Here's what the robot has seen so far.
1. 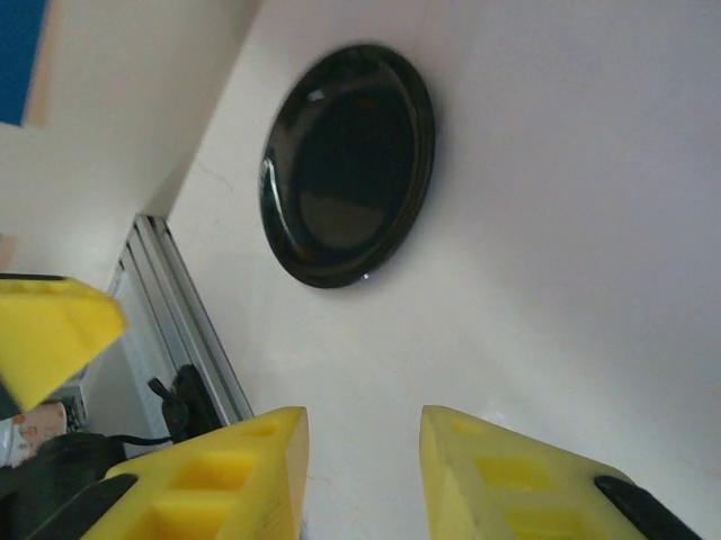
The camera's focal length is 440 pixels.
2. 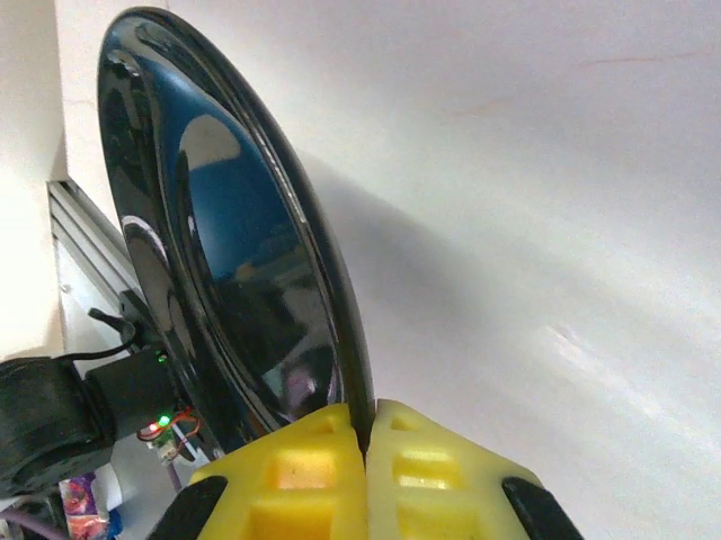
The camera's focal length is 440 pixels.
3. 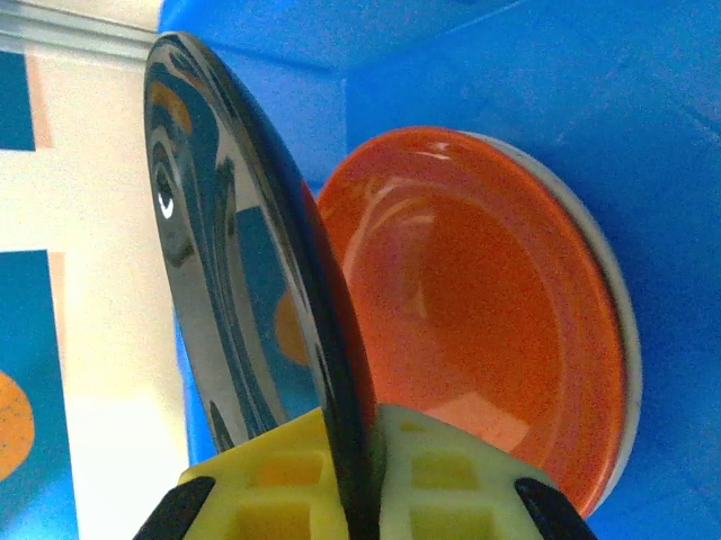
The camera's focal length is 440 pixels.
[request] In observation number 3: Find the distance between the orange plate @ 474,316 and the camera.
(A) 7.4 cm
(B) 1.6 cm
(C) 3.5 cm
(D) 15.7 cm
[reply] (D)
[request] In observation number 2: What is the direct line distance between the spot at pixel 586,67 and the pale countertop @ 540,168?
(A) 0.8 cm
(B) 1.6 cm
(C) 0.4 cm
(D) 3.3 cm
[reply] (D)
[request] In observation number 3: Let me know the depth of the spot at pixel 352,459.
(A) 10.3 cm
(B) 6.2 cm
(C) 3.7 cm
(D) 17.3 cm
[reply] (B)
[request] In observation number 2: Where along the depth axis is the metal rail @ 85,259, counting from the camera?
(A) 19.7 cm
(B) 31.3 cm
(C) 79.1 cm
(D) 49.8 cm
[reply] (D)
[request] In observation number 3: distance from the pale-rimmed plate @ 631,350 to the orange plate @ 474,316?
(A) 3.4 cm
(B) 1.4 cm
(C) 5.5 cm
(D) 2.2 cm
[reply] (C)
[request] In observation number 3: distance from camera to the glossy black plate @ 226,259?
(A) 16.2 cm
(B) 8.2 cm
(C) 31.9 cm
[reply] (A)
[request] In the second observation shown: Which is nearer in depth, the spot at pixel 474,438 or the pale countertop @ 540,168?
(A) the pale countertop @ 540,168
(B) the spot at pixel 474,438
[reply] (A)
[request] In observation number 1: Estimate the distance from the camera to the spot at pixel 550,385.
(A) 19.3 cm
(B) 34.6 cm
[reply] (A)
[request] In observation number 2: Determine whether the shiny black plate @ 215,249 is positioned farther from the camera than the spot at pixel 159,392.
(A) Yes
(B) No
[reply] (B)
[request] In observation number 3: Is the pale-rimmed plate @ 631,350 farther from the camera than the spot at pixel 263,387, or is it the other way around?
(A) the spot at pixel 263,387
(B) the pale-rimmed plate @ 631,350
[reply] (A)
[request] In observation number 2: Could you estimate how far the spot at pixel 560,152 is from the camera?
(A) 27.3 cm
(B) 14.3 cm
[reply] (B)
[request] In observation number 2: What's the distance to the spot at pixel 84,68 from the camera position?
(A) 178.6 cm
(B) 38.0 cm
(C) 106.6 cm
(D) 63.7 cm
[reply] (B)
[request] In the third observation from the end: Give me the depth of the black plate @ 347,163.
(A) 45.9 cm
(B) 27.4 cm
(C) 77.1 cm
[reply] (B)
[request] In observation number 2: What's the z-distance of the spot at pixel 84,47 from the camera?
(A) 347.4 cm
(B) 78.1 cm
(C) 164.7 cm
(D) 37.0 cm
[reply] (D)
